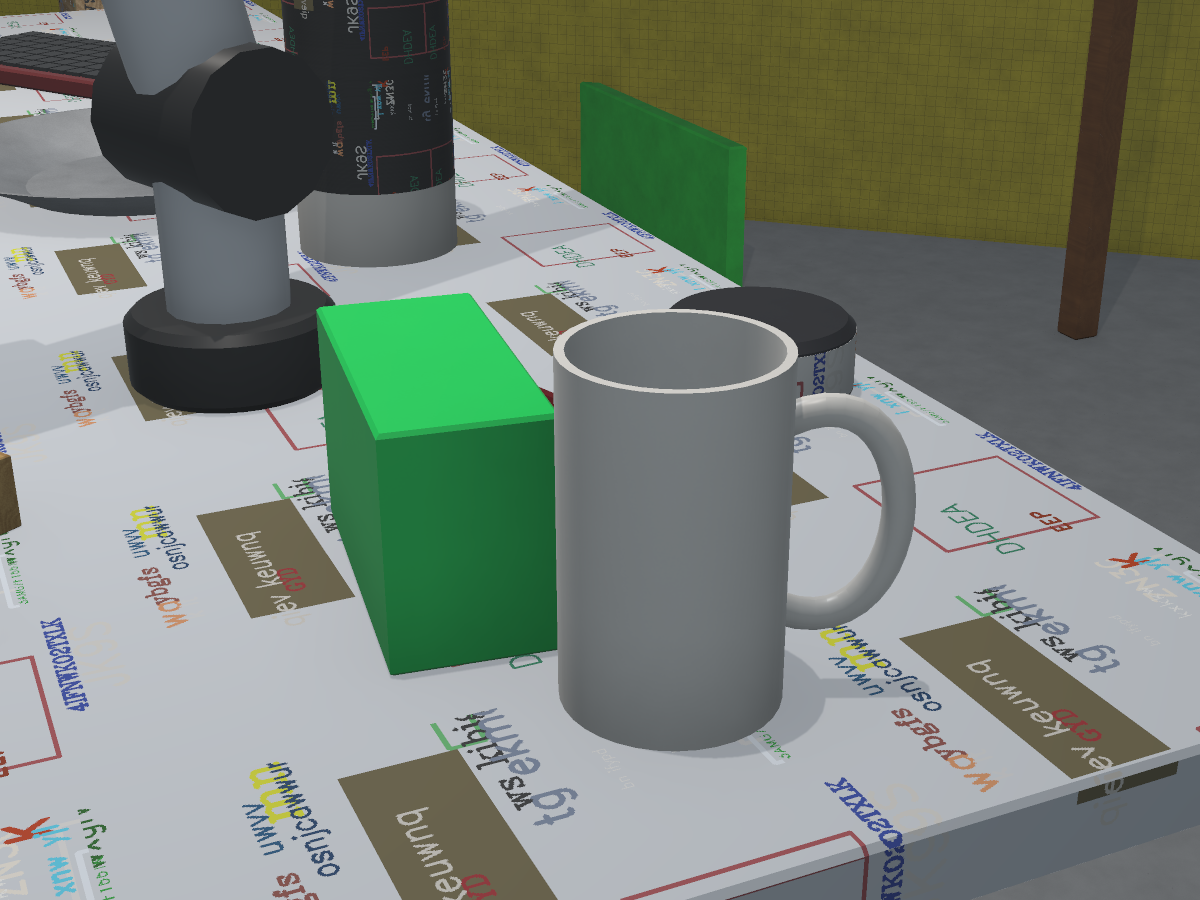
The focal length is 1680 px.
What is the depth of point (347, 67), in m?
0.86
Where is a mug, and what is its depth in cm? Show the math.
Position in the image: (693, 522)
Endpoints: (732, 314), (739, 739)
Size in pixels = sqrt((739 - 732)^2 + (739 - 314)^2) = 425 px
Real size: about 12.4 cm
Depth = focal length * real size / size in pixels = 1680 * 12.4 / 425 = 49.0 cm
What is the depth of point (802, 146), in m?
3.40
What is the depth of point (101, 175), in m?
1.07
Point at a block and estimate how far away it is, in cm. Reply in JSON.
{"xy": [440, 480], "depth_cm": 49.7}
